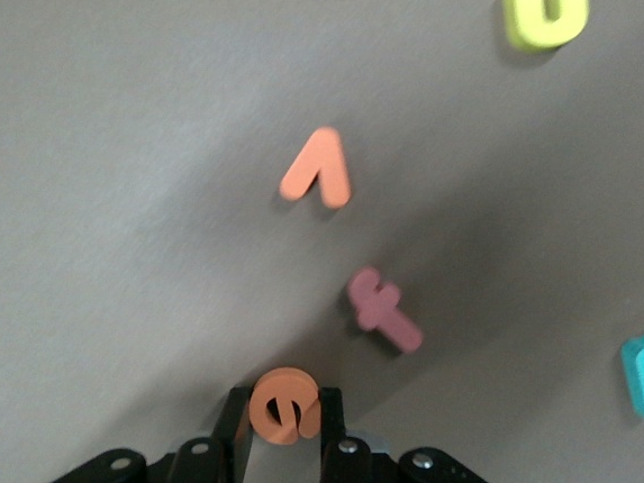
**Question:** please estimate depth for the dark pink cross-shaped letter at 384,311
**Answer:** 0.149 meters

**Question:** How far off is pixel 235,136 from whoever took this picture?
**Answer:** 0.146 meters

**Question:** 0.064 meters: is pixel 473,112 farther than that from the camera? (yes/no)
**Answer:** Yes

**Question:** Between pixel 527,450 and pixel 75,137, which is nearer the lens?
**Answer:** Pixel 75,137

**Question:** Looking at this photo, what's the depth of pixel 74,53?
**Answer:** 0.139 meters

